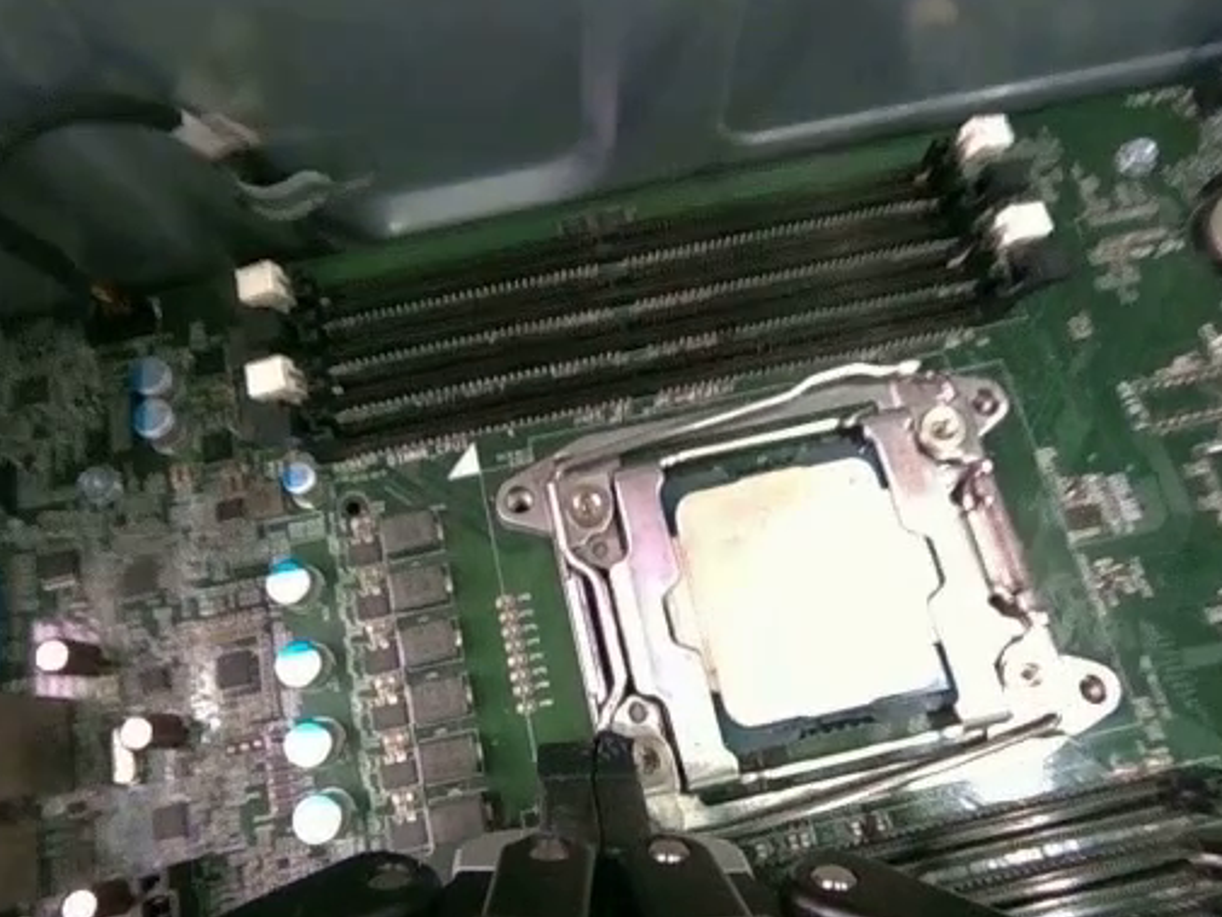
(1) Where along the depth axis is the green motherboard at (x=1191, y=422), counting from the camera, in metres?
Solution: Approximately 0.187 metres.
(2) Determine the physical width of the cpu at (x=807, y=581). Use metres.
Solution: Approximately 0.048 metres.
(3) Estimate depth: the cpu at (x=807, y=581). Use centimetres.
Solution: Approximately 17.2 centimetres.
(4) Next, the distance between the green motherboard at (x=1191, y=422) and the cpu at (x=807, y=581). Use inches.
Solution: Approximately 3.4 inches.
